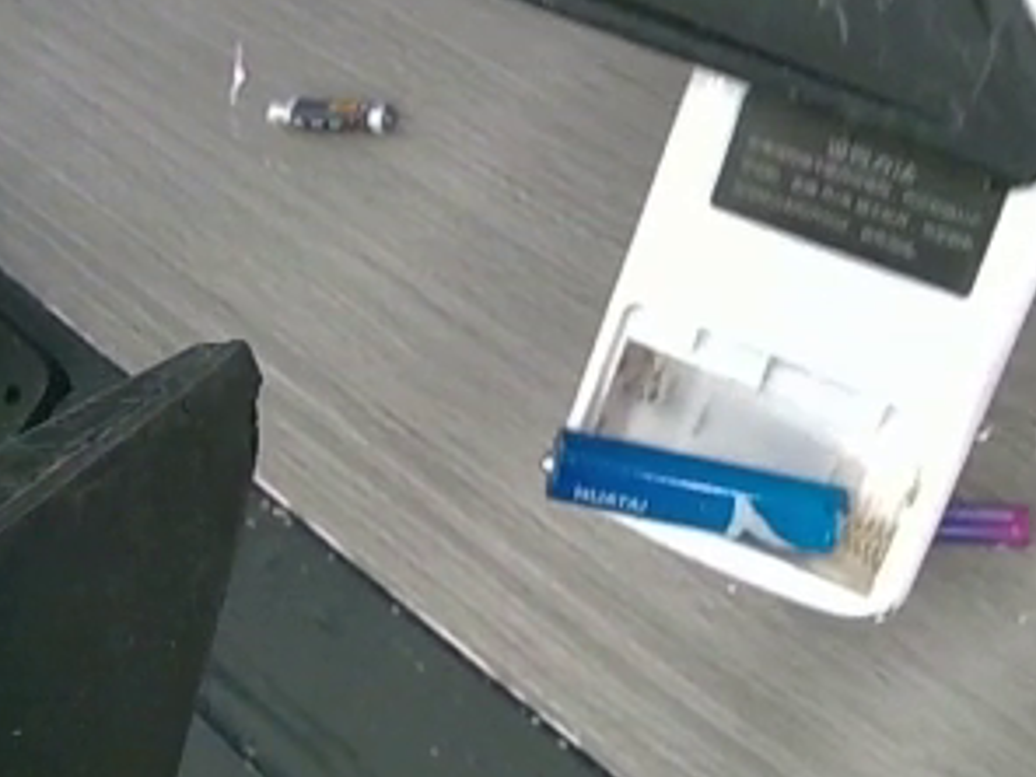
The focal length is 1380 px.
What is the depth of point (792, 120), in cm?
18.2
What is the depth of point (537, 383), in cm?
39.6
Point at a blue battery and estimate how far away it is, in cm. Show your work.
Position in the image: (600, 474)
Opposite edges: (547, 462), (845, 524)
Apparent size = sqrt((845 - 547)^2 + (524 - 462)^2) = 304 px
Physical size ≈ 4.2 cm
Depth = focal length * physical size / apparent size = 1380 * 4.2 / 304 = 19.1 cm
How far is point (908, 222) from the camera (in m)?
0.18
